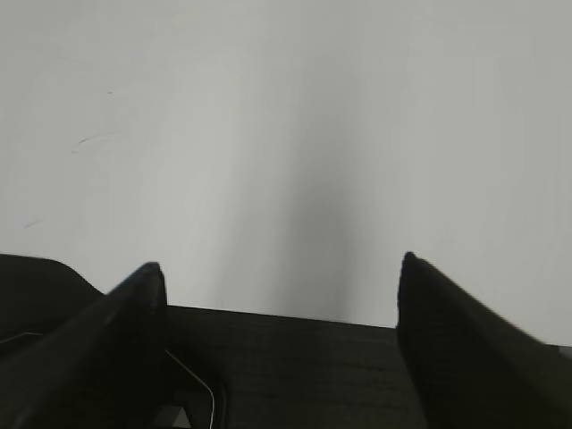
Input: Depth-wise, which is further back, the surface at (454, 138) or the surface at (406, 326)?
Output: The surface at (454, 138)
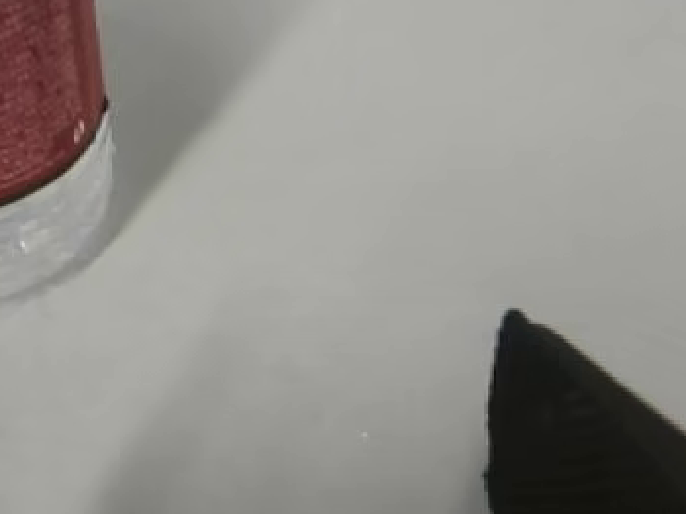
Input: Depth-wise, which is further back, the surface at (588, 475) or the surface at (636, 230)?
Output: The surface at (636, 230)
